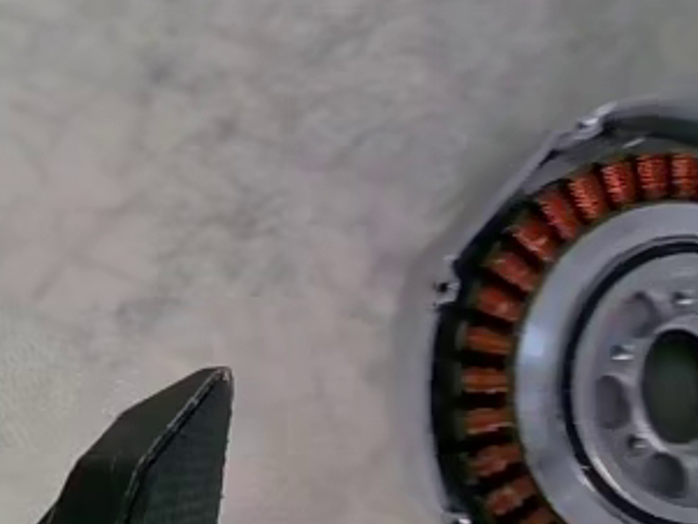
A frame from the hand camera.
**What distance is pixel [300, 444] from the camera at in mm? Tell me briefly.**
About 148 mm from the camera.

**Between pixel [40, 406] and pixel [135, 476], what's closest to the camera? Answer in a sentence.**
That's pixel [135, 476].

**Is pixel [75, 286] less than 60 mm from the camera?**
No

